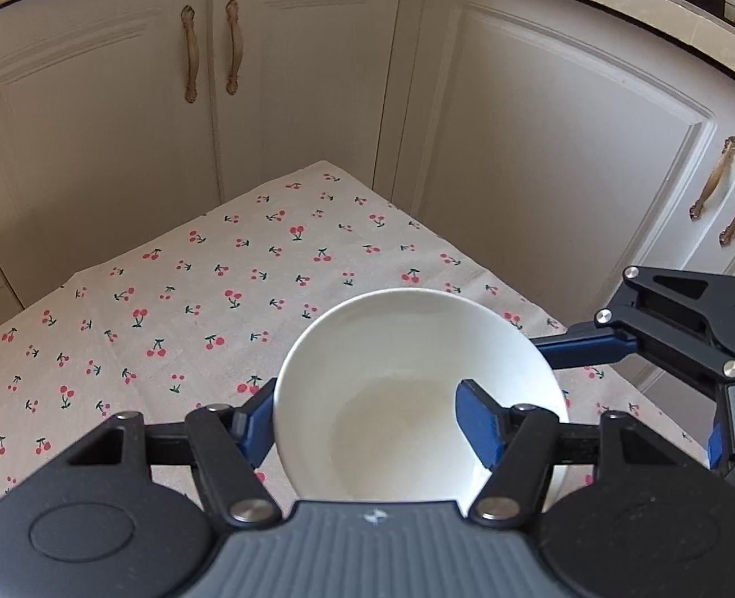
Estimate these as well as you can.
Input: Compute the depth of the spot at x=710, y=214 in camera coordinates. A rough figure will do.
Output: Roughly 44 cm.
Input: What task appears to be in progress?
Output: A gripper appears to be grasping or handling a white bowl over a patterned cloth.
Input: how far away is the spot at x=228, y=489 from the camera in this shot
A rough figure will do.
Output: Roughly 6 cm.
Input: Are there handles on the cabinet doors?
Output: Yes, there are.
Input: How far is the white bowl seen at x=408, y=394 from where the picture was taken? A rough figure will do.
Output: Roughly 17 cm.
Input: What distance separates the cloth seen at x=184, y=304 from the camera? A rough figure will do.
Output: Roughly 29 cm.
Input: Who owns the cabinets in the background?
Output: The photo does not show who owns the cabinets, so I cannot tell.
